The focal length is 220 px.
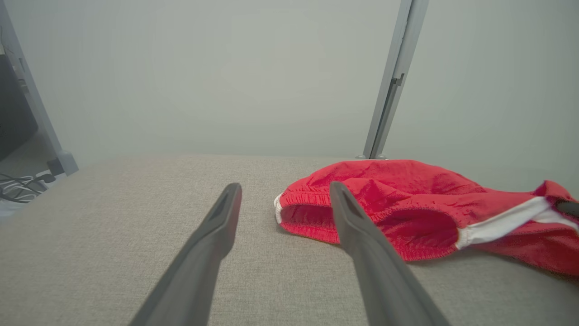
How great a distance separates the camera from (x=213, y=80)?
59.9cm

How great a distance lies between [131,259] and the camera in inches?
8.06

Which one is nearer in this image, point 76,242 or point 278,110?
point 76,242

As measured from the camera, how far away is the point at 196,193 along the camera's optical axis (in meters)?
0.296

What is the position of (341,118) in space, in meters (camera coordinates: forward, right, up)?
(0.672, 0.160, 0.167)

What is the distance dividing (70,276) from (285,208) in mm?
203

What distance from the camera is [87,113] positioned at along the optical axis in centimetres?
60.6

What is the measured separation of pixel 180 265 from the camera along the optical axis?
0.063m

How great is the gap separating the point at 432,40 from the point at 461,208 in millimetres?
612

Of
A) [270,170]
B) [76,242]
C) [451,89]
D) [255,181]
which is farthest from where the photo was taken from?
[451,89]

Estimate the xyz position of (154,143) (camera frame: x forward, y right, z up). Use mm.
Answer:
(661, -403, 91)

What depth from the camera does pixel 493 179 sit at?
0.388 m

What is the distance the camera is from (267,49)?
0.576 meters

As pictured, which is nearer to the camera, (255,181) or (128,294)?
(128,294)

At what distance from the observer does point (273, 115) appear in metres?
0.652

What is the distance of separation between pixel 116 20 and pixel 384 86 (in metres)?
0.718

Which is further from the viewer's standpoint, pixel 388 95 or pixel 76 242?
pixel 388 95

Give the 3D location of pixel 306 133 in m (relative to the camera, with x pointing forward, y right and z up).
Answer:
(0.685, 0.056, 0.122)

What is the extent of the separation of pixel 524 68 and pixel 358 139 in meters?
0.549

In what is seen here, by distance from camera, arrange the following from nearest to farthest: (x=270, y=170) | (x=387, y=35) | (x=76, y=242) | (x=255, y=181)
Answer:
(x=76, y=242) < (x=255, y=181) < (x=270, y=170) < (x=387, y=35)

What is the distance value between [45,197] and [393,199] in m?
0.446

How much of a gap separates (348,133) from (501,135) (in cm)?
54.5

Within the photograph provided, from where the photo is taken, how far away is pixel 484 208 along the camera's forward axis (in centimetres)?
20.1
